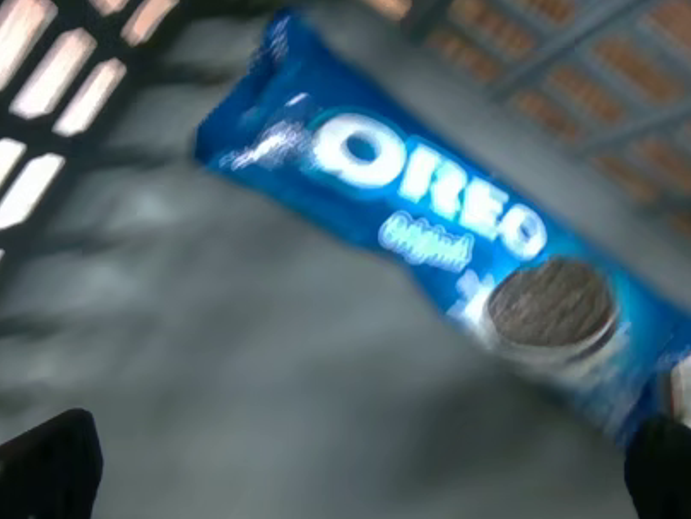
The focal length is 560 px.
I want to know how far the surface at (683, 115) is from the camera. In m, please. 0.147 m.
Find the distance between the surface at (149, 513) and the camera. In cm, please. 20.7 cm.
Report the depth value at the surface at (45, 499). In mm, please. 85 mm.
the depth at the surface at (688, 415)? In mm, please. 221 mm.
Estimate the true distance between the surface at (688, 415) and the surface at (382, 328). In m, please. 0.130 m.
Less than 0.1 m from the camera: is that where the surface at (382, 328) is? Nope.
